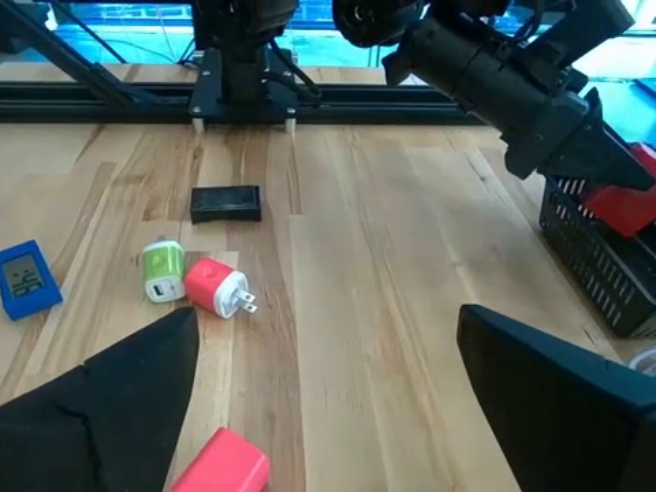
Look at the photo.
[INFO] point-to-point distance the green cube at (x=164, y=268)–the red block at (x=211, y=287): 4 centimeters
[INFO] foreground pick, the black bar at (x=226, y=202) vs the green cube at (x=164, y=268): the green cube
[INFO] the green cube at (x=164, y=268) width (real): 3 centimeters
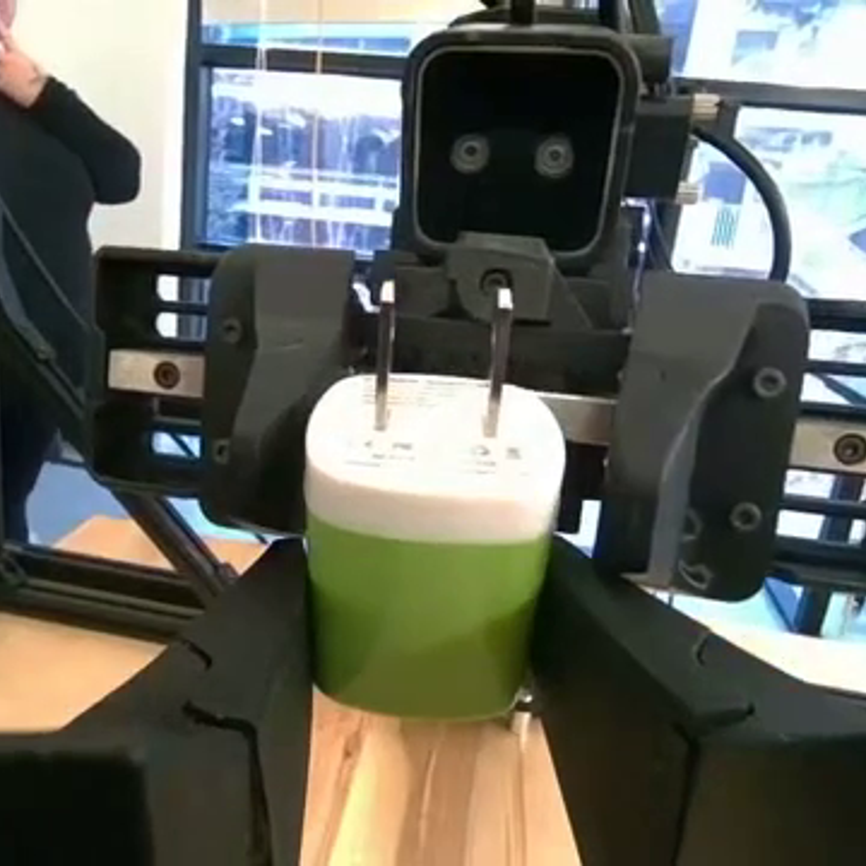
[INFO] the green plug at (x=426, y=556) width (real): 3 centimeters
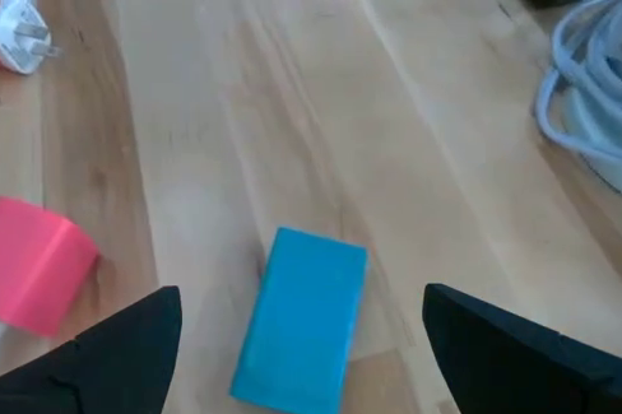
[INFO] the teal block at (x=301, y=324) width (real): 3 centimeters
